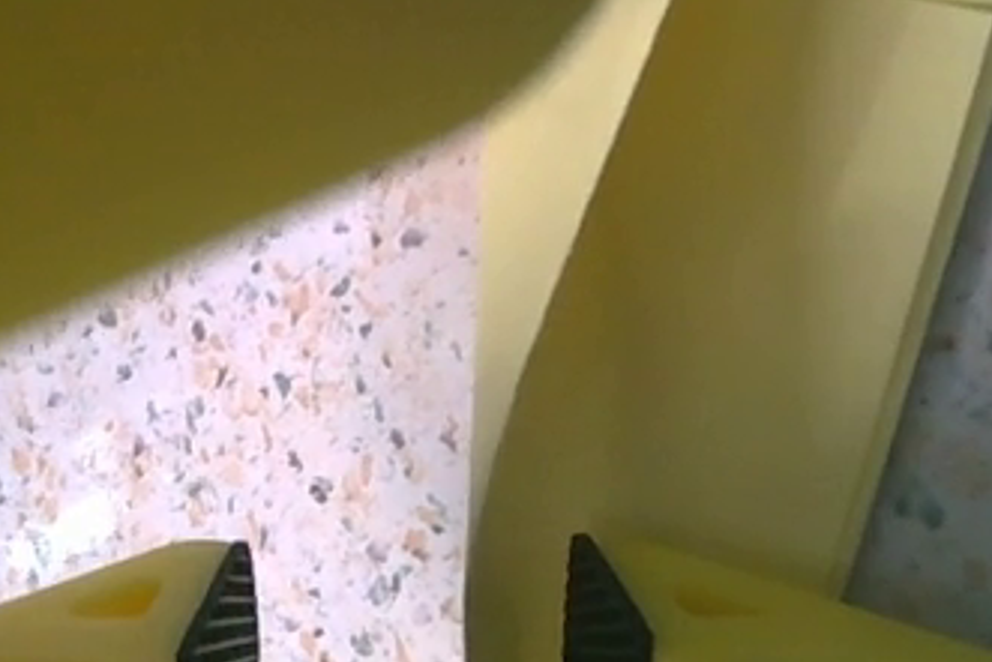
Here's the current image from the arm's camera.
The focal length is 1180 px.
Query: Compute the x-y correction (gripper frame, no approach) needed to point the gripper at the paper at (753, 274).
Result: It's 2.6 cm right and 2.4 cm up in the gripper's frame.
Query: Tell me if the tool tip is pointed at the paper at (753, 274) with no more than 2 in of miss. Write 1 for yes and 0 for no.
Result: 1
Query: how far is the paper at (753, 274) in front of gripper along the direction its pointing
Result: Estimated 1.0 cm.
